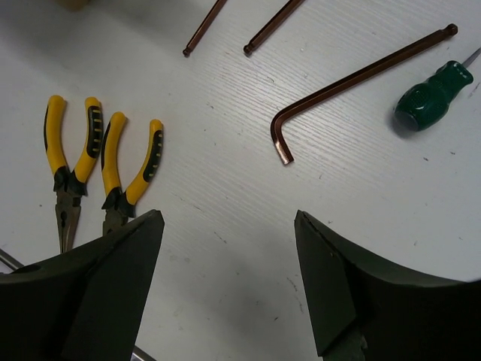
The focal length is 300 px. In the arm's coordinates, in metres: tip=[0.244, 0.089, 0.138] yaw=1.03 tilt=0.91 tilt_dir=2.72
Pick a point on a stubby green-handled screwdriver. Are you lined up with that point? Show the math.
Stubby green-handled screwdriver: pixel (425, 103)
Going straight down, the gripper lands at: (254, 204)
Offset right in the image ≈ 0.135 m
Offset up in the image ≈ 0.081 m
Image right, in the arm's axes = (cos(yaw), sin(yaw)) = (cos(1.03), sin(1.03)) = (0.515, 0.857)
Image up, in the arm's axes = (-sin(yaw), cos(yaw)) = (-0.857, 0.515)
Move = offset right × image right + offset up × image up = 0.135 × (0.515, 0.857) + 0.081 × (-0.857, 0.515) = (0.000, 0.157) m
New position = tip + move = (0.244, 0.089) + (0.000, 0.157) = (0.244, 0.246) m
Distance to move = √(0.000² + 0.157²) = 0.157 m
Lined up (within 0.02 m)? 0.157 ≥ 0.02, so no
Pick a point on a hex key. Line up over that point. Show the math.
Hex key: pixel (366, 73)
Going straight down, the gripper lands at: (254, 204)
Offset right in the image ≈ 0.097 m
Offset up in the image ≈ 0.116 m
Image right, in the arm's axes = (cos(yaw), sin(yaw)) = (cos(1.03), sin(1.03)) = (0.515, 0.857)
Image up, in the arm's axes = (-sin(yaw), cos(yaw)) = (-0.857, 0.515)
Move = offset right × image right + offset up × image up = 0.097 × (0.515, 0.857) + 0.116 × (-0.857, 0.515) = (-0.049, 0.143) m
New position = tip + move = (0.244, 0.089) + (-0.049, 0.143) = (0.195, 0.232) m
Distance to move = √((-0.049)² + 0.143²) = 0.151 m
Lined up already (within 0.02 m)? 0.151 ≥ 0.02, so no
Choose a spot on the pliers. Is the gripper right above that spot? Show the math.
Pliers: pixel (69, 184)
Going straight down, the gripper lands at: (254, 204)
Offset right in the image ≈ -0.185 m
Offset up in the image ≈ 0.017 m
Image right, in the arm's axes = (cos(yaw), sin(yaw)) = (cos(1.03), sin(1.03)) = (0.515, 0.857)
Image up, in the arm's axes = (-sin(yaw), cos(yaw)) = (-0.857, 0.515)
Move = offset right × image right + offset up × image up = -0.185 × (0.515, 0.857) + 0.017 × (-0.857, 0.515) = (-0.110, -0.150) m
New position = tip + move = (0.244, 0.089) + (-0.110, -0.150) = (0.134, -0.061) m
Distance to move = √((-0.110)² + (-0.150)²) = 0.186 m
Lined up (within 0.02 m)? 0.186 ≥ 0.02, so no
